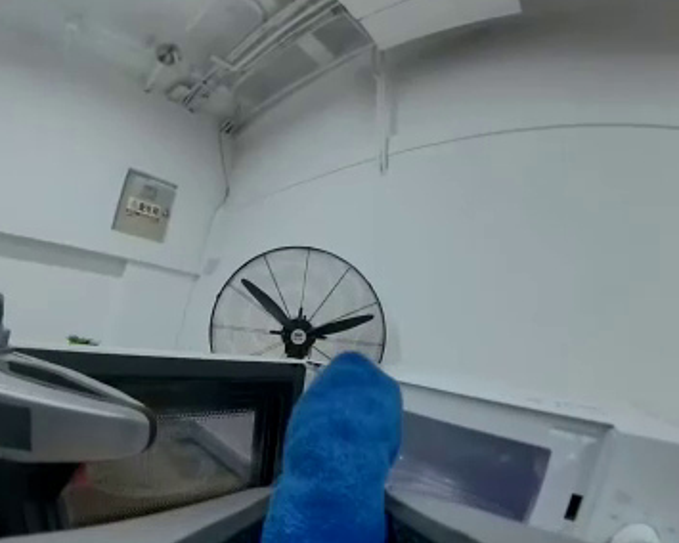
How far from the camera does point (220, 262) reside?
250.8cm

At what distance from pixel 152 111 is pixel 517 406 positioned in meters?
3.202

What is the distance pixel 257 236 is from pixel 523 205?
179.0cm

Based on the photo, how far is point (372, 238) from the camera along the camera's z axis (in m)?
1.567

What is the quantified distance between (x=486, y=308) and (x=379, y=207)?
2.578 feet

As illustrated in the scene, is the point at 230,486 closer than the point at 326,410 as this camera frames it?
No

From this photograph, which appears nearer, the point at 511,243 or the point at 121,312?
the point at 511,243

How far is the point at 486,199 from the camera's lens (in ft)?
4.056

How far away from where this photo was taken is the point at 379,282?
1.455 meters

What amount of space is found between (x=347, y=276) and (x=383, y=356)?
0.421m

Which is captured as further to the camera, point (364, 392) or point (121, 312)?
point (121, 312)

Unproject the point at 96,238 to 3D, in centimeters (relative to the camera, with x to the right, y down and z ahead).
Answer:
(-188.8, -36.1, 192.6)

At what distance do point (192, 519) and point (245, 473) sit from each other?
30.1 cm

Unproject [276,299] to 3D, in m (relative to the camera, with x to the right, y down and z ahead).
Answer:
(-0.274, 0.115, 1.240)

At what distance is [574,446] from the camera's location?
0.167 m

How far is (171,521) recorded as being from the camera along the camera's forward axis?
53 millimetres

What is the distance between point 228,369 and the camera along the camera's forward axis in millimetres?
273

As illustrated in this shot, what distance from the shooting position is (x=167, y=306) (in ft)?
7.807

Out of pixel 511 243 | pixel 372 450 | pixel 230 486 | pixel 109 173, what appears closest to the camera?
pixel 372 450

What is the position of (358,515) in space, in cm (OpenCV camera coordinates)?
(0.6, 7.1, 6.6)

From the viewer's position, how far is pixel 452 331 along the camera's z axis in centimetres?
115.8

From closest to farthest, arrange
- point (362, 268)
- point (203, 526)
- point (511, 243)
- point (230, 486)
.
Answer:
point (203, 526), point (230, 486), point (511, 243), point (362, 268)

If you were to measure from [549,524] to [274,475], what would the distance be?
31.4cm
